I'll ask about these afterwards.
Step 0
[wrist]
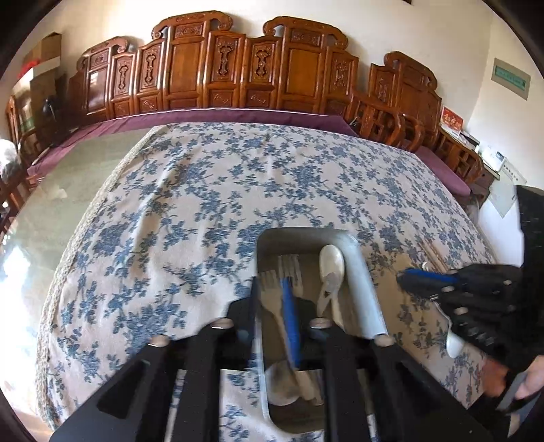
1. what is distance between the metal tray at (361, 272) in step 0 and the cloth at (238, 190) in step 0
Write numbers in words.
nine inches
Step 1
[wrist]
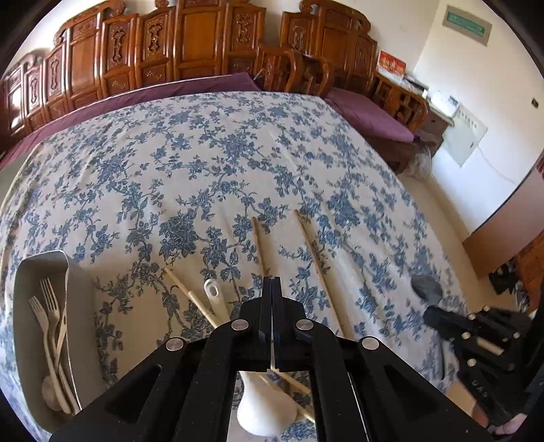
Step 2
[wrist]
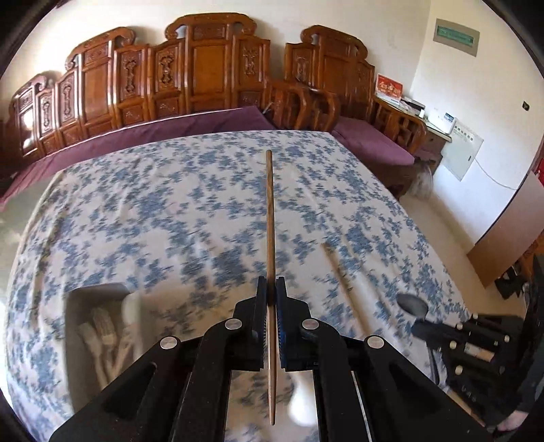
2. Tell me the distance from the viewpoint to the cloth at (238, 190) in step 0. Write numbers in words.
fourteen inches
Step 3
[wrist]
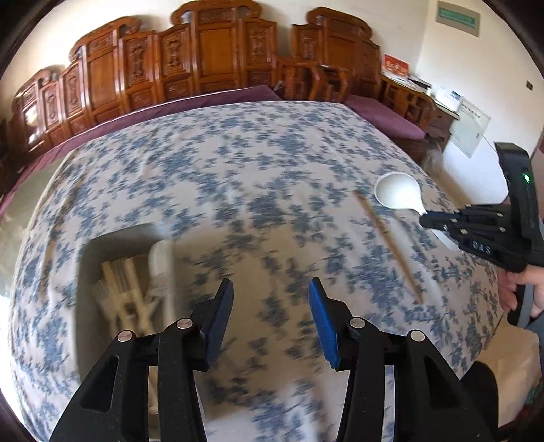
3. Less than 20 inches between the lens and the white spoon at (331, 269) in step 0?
yep
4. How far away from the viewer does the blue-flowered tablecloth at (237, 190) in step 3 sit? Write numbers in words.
twelve inches
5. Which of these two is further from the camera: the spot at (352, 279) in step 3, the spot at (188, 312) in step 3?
the spot at (352, 279) in step 3
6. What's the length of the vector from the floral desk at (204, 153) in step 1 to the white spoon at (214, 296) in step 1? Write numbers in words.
nine inches
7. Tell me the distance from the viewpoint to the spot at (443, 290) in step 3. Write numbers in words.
nine inches
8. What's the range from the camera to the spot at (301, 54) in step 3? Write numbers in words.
thirty-seven inches
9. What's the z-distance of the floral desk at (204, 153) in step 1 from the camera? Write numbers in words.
thirteen inches
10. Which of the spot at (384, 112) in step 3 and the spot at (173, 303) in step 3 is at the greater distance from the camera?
the spot at (384, 112) in step 3
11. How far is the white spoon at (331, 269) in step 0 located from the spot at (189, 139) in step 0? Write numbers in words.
eighteen inches
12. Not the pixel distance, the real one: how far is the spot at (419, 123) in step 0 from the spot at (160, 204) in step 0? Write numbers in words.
forty inches
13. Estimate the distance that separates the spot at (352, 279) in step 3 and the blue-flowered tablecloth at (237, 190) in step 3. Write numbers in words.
eight inches
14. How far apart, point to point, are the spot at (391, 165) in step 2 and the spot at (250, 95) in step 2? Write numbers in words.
thirty-five inches
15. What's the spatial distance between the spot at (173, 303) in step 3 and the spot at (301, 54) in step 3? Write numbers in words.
fifty-six inches
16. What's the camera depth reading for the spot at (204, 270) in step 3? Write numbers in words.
nine inches
